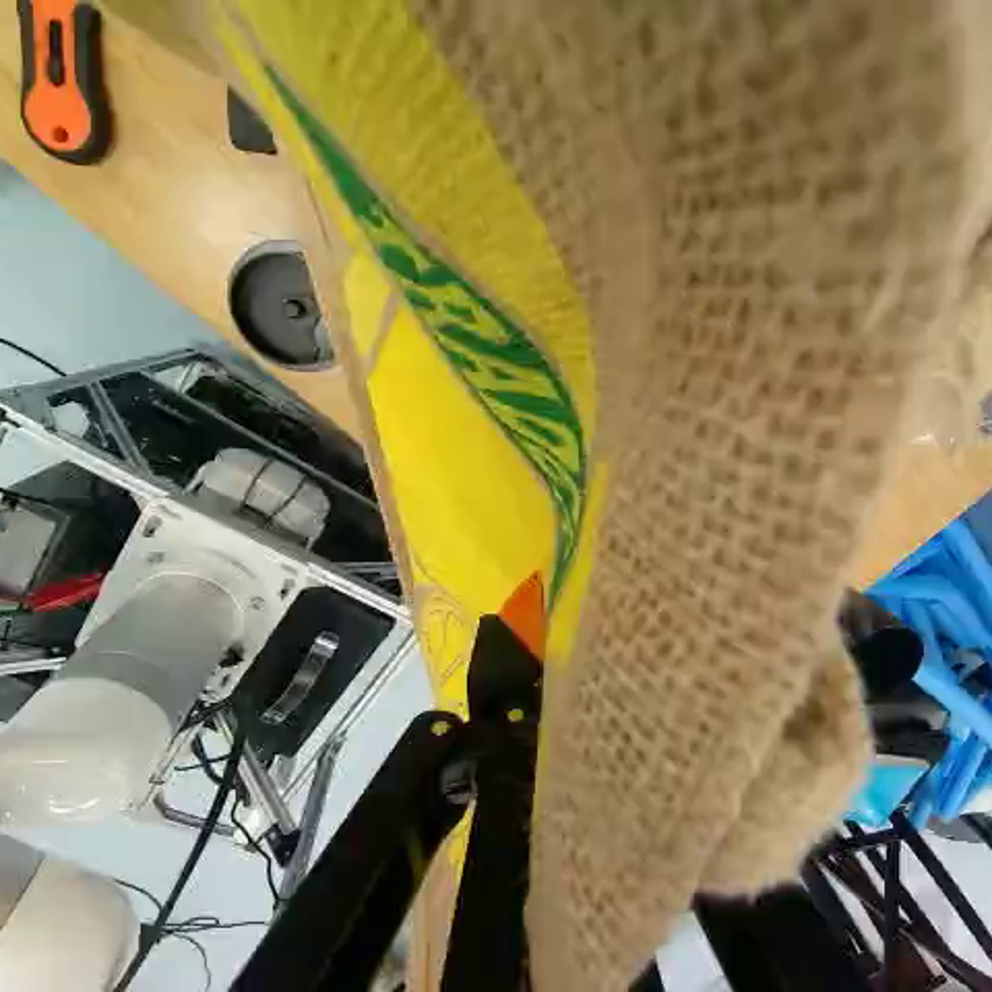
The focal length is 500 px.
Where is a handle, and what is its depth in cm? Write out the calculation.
Location: (63, 94)
Opposite edges: (24, 83), (103, 80)
Size in the image = sqrt((103 - 24)**2 + (83 - 80)**2) = 79 px
Real size ~ 4.5 cm
Distance from the camera = focal length * real size / size in the image = 500 * 4.5 / 79 = 28.5 cm
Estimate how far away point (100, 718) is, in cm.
40.3
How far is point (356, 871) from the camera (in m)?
0.092
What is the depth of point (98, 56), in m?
0.285
